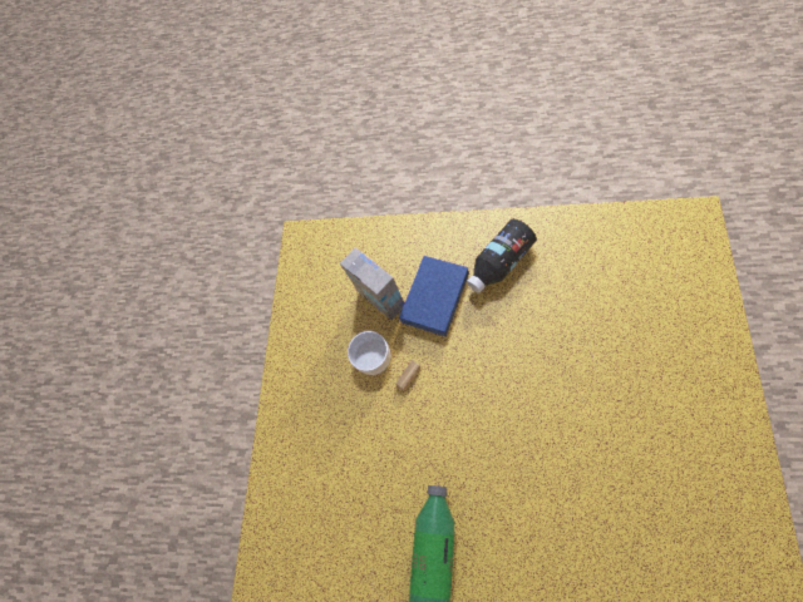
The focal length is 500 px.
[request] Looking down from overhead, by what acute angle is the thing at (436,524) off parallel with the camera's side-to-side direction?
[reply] 84 degrees
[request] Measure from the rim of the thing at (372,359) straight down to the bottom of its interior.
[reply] 3.9cm
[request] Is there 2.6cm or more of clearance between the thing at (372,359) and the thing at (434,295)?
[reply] yes
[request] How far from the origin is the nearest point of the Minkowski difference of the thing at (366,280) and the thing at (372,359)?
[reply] 4.0cm
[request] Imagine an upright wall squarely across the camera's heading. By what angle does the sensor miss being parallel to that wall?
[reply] 66 degrees
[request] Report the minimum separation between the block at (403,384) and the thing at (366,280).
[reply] 8.8cm
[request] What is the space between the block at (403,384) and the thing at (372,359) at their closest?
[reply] 3.1cm
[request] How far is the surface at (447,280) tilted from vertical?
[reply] 90 degrees
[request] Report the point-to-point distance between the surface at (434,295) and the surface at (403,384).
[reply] 16.4cm
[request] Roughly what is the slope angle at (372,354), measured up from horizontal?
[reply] 0 degrees
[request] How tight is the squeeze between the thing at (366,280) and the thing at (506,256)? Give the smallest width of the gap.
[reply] 11.6cm
